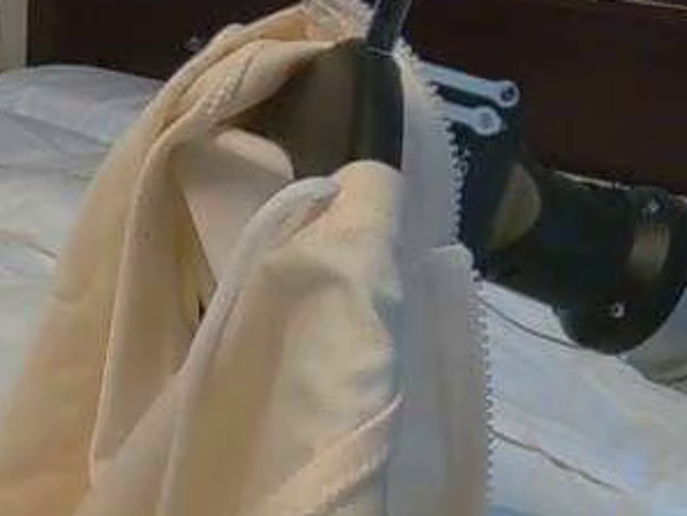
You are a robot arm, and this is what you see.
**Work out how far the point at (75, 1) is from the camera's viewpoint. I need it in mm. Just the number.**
2297

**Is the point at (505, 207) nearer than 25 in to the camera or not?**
yes

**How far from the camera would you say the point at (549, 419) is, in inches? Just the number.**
34.1

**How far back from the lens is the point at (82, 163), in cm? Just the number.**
137.1

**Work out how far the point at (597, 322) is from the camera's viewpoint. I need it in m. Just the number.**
0.367

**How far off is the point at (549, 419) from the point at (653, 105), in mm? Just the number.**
1085

